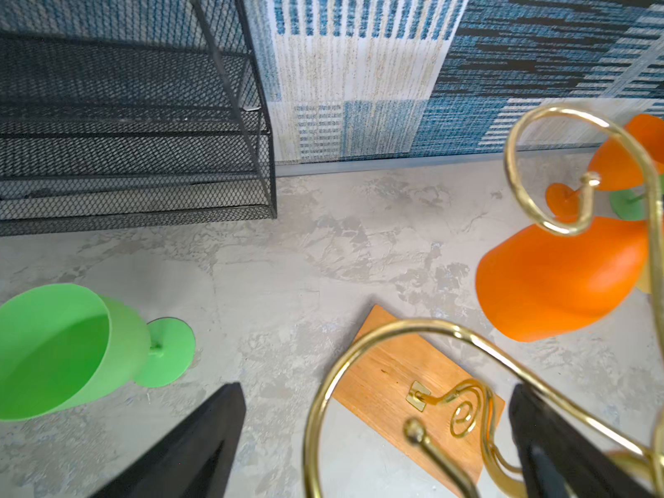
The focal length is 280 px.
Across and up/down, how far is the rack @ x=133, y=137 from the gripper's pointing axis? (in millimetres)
The in-plane displacement from the gripper axis to the rack @ x=133, y=137 amounts to 291 mm to the left and 40 mm up.
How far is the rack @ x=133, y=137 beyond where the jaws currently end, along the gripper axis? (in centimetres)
Moving straight along its axis, the tool tip reaches the level of the rack @ x=133, y=137 after 30.4 cm.
